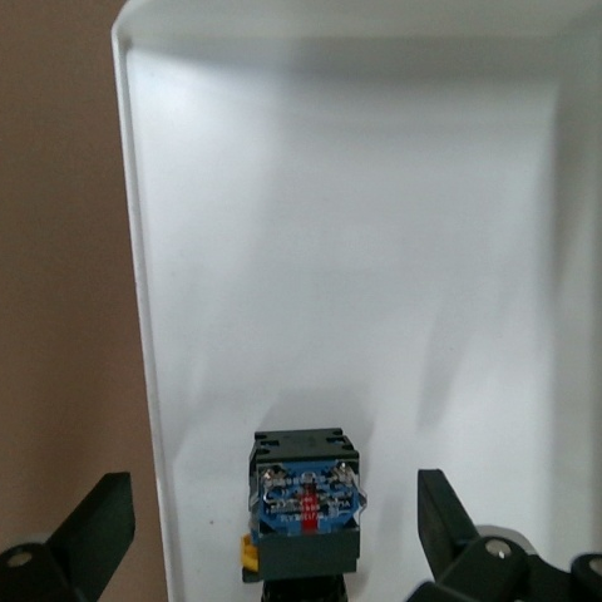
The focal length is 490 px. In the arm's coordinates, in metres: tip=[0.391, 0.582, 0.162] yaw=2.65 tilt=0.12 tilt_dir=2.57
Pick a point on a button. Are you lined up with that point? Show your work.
Button: pixel (304, 502)
Where the gripper would land: (274, 479)
Error right in the picture ≈ 0.009 m
Error up in the picture ≈ -0.003 m
Picture right, in the arm's axes = (cos(yaw), sin(yaw)) = (cos(2.65), sin(2.65)) = (-0.882, 0.472)
Picture up, in the arm's axes = (-sin(yaw), cos(yaw)) = (-0.472, -0.882)
Move = error right × picture right + error up × picture up = 0.009 × (-0.882, 0.472) + (-0.003) × (-0.472, -0.882) = (-0.007, 0.007) m
Target = tip + move = (0.391, 0.582) + (-0.007, 0.007) = (0.384, 0.589) m
Length of the move = √((-0.007)² + 0.007²) = 0.010 m
Lined up (within 0.02 m)? 0.010 < 0.02, so yes
